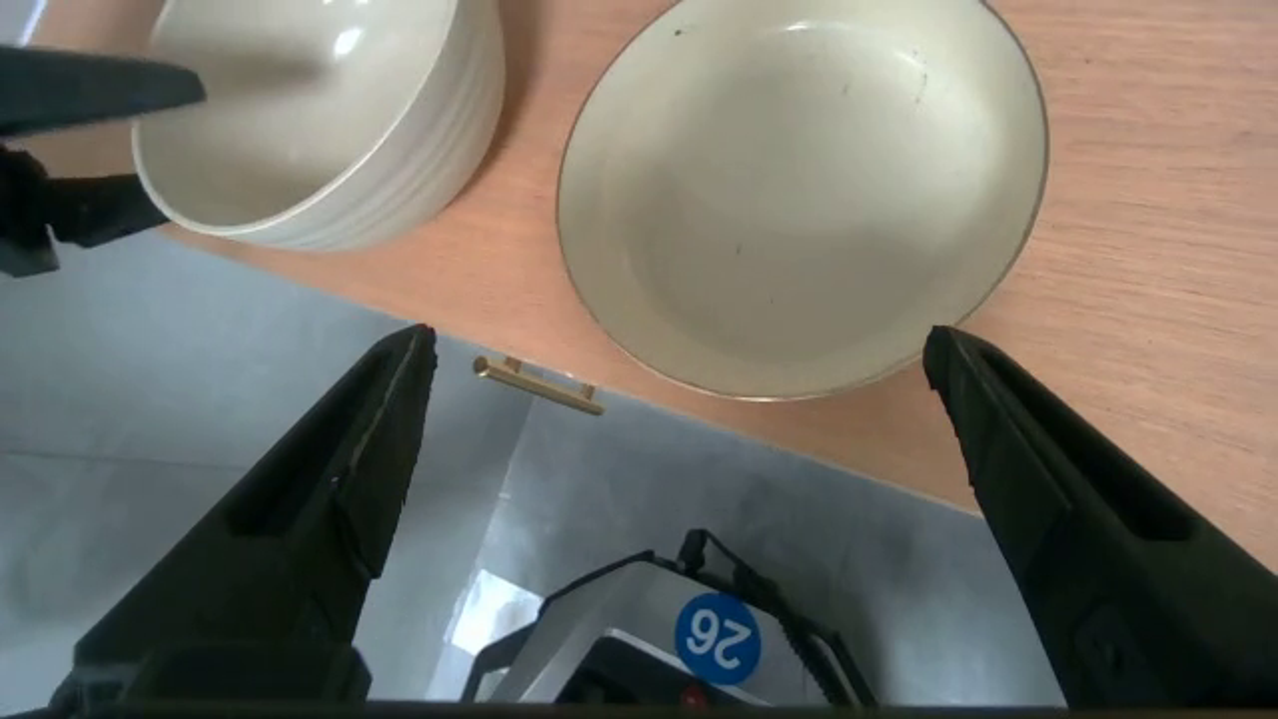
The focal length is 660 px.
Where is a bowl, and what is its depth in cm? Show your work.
Pixel: (805, 170)
Endpoints: (560, 199), (1039, 199)
Span in the image = 1039 - 560 = 479 px
Actual span ≈ 16.7 cm
Distance from the camera = focal length × actual span / span in the image = 660 × 16.7 / 479 = 23.0 cm
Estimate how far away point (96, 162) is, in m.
0.415
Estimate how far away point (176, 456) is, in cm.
56.5
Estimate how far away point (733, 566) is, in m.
0.969
